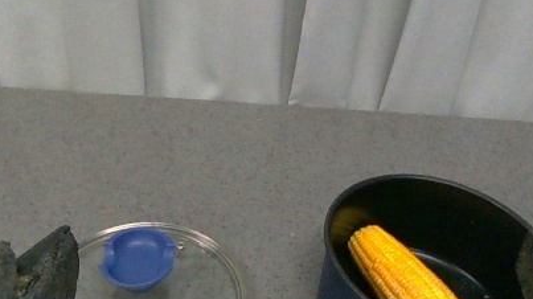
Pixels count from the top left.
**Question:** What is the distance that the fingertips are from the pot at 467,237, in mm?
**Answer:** 397

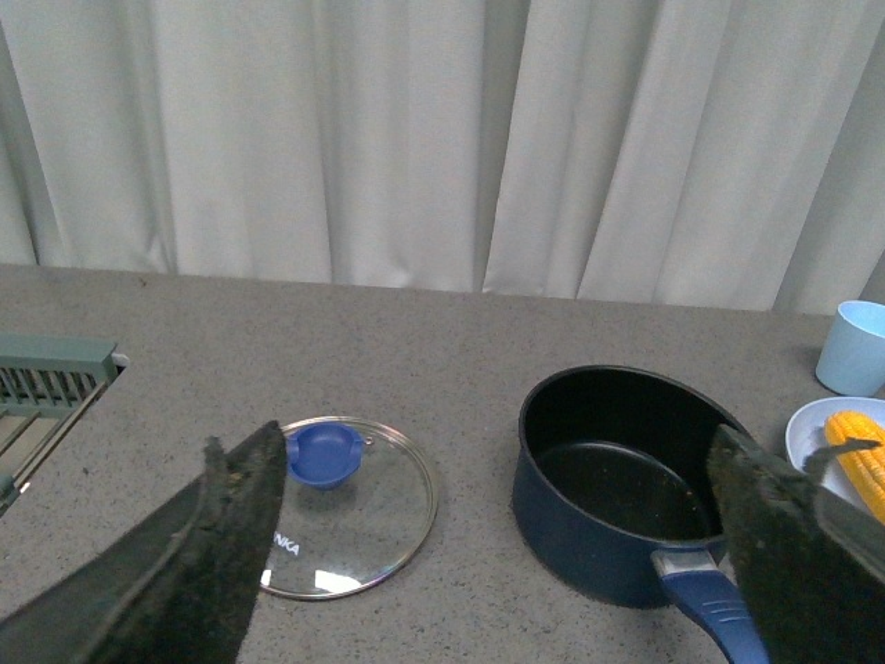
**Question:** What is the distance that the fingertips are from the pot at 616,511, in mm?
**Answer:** 372

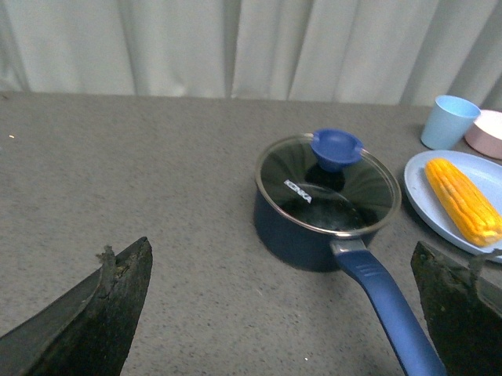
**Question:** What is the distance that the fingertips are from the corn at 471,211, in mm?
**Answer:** 405

